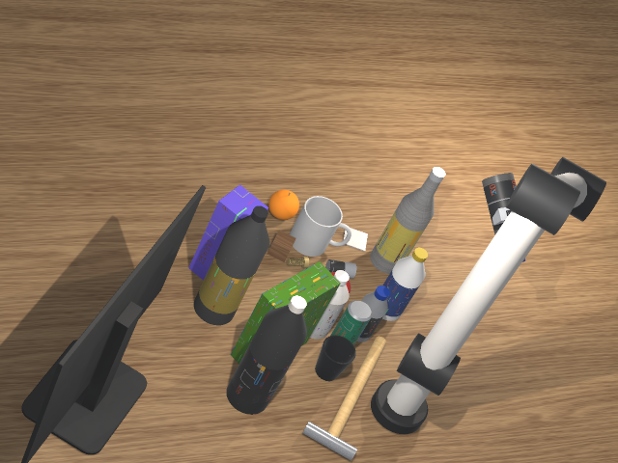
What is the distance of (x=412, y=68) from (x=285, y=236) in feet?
2.646

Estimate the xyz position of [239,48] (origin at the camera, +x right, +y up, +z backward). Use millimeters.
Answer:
(-169, 448, -3581)

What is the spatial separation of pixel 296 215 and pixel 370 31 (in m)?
0.740

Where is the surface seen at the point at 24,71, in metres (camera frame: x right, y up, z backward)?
(-0.637, 0.358, -3.276)

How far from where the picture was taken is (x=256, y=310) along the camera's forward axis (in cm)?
284.2

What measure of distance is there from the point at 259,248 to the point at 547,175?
24.36 inches

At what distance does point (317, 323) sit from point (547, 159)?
0.998m

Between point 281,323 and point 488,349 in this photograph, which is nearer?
point 281,323

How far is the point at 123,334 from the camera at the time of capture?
257.0 centimetres

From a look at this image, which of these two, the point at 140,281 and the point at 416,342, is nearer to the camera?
the point at 140,281

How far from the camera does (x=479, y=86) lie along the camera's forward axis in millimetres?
3810

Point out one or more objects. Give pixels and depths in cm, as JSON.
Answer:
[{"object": "monitor", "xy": [94, 360], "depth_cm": 258.9}]

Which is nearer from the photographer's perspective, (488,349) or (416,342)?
(416,342)

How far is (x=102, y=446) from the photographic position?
2.704 meters

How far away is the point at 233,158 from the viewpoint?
332.4 cm

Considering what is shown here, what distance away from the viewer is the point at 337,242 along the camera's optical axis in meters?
3.220

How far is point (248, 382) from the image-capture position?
2.810 m

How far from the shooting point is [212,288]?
2.924m
